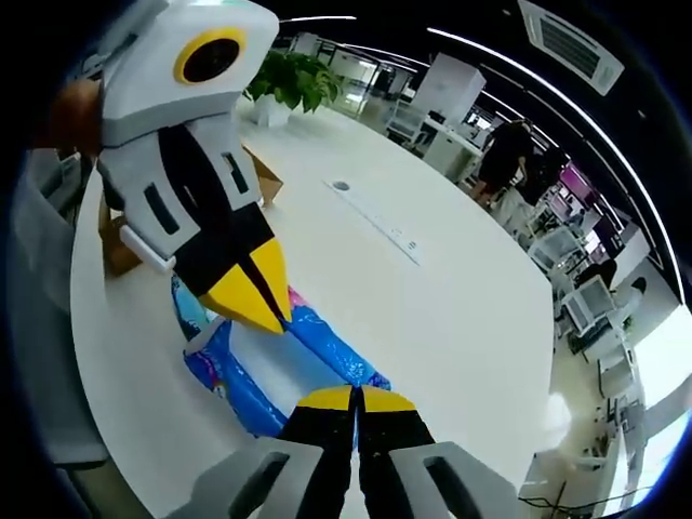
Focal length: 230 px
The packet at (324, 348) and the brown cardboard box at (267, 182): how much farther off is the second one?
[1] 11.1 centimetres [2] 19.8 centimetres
2
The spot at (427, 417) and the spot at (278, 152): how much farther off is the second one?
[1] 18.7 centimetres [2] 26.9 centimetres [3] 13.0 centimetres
2
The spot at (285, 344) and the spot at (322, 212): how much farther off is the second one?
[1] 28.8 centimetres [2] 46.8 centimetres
1
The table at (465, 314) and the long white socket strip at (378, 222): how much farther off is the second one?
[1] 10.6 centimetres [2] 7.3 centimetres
2
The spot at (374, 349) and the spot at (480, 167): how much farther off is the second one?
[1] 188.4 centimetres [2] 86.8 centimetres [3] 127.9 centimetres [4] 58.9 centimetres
1
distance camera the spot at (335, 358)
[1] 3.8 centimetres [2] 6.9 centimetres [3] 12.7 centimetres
3
